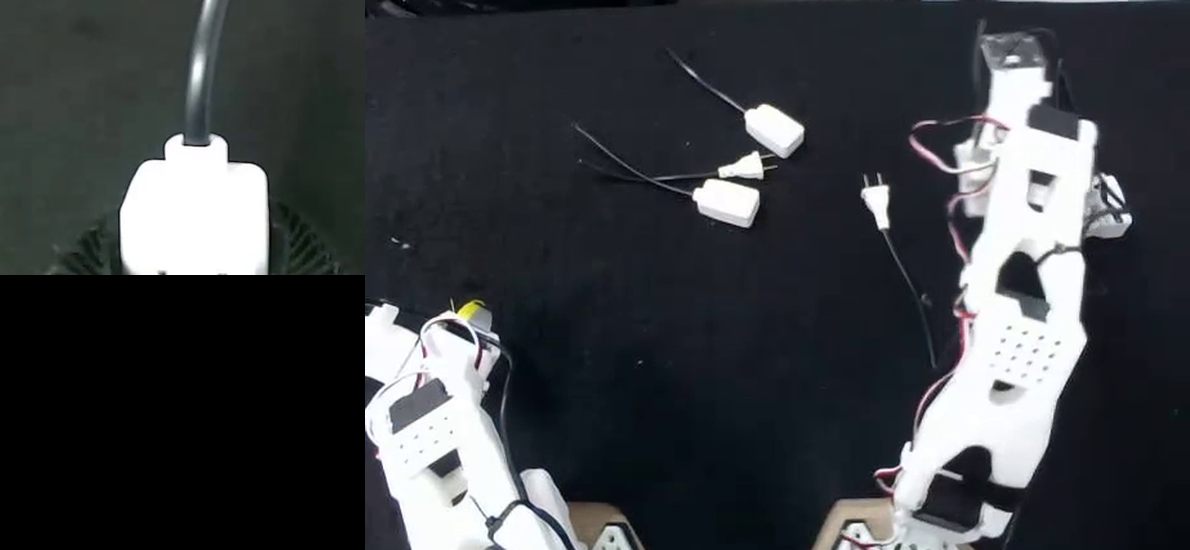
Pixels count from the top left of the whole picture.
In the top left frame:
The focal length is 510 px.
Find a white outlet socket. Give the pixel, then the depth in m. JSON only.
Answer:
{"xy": [193, 238], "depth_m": 0.104}

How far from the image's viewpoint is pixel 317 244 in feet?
0.35

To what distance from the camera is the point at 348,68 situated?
0.14 meters

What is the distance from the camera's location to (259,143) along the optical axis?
0.485ft

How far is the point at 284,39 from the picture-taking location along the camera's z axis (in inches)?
5.67

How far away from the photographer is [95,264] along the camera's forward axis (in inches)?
4.20

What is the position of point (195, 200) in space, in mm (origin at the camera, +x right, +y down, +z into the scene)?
(3, 13, 105)

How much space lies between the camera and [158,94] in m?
0.15

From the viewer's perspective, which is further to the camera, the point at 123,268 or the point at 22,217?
the point at 22,217

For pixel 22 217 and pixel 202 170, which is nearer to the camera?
pixel 202 170

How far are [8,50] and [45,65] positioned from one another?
1.0 cm

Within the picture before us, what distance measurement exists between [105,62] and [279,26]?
1.98 inches

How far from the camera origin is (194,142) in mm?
106

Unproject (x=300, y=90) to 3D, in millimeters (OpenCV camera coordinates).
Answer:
(34, -14, 146)

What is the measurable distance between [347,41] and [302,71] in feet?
0.05

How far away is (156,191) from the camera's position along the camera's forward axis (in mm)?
107
